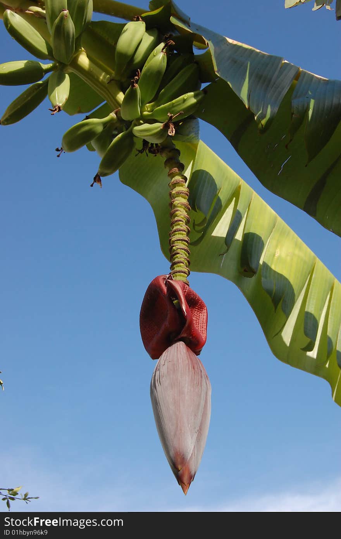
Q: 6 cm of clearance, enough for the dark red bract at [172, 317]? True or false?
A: False.
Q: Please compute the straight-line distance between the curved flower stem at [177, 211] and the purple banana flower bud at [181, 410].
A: 34.9 cm.
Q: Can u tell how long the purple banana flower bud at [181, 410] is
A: 20.3 cm.
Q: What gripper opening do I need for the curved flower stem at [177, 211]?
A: 3.1 cm.
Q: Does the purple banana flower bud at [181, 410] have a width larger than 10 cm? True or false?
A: False.
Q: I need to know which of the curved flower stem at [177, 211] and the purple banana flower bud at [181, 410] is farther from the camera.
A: The curved flower stem.
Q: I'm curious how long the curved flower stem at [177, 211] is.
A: 23.3 cm.
